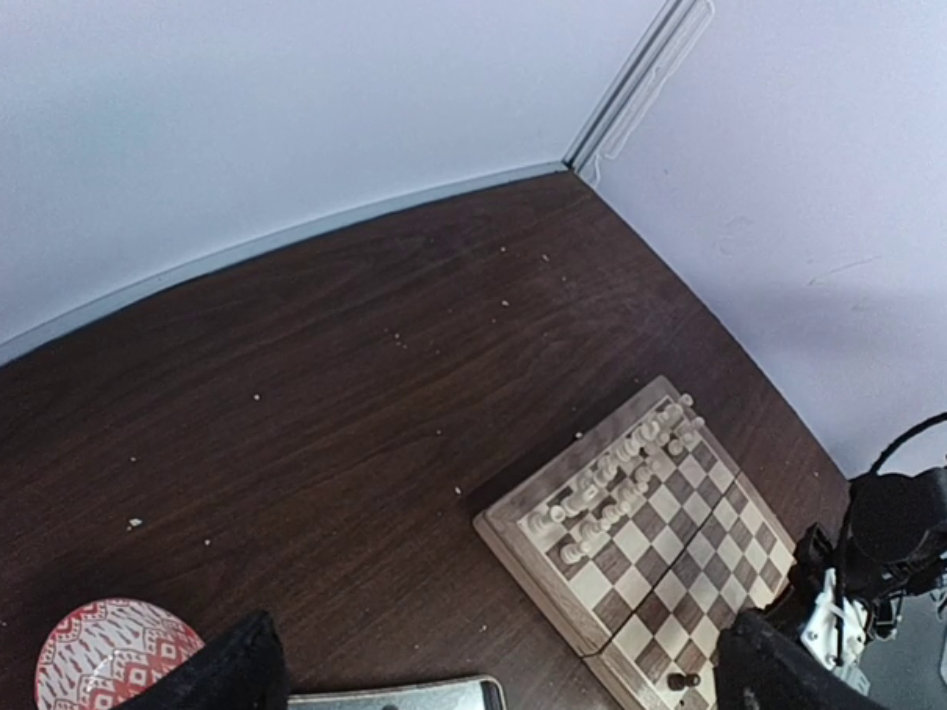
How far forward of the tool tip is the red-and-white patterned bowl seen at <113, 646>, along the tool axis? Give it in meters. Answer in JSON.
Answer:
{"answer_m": 0.081}
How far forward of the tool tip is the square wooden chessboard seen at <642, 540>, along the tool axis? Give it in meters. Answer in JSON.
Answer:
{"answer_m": 0.278}
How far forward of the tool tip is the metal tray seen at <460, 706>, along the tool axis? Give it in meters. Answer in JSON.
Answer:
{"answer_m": 0.136}
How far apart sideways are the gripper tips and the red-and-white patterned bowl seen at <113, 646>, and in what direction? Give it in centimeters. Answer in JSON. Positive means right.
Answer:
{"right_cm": -23.8}
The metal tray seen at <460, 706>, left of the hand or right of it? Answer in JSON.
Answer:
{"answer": "left"}
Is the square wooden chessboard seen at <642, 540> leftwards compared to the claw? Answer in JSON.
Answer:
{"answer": false}
